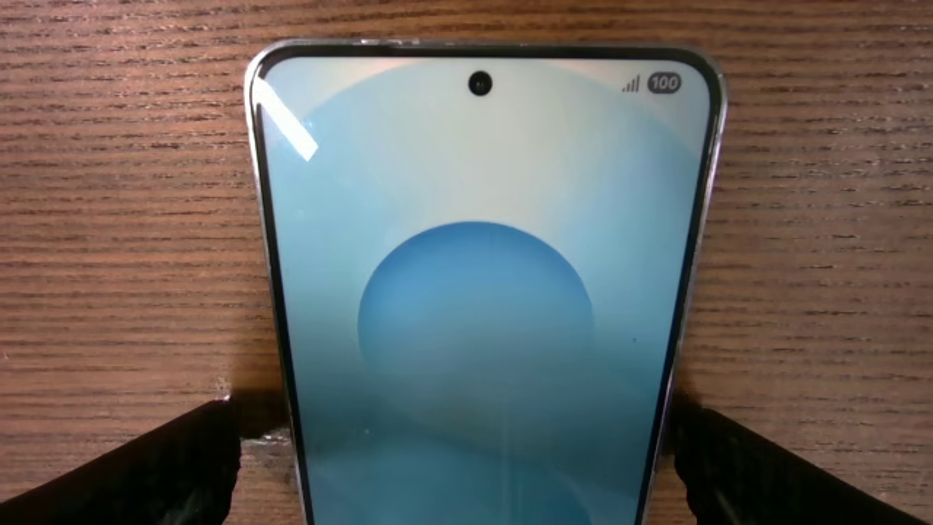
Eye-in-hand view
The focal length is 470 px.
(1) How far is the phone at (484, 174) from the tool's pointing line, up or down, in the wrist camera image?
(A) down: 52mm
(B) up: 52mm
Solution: (B) up: 52mm
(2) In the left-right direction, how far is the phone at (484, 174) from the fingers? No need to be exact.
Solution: right: 4mm
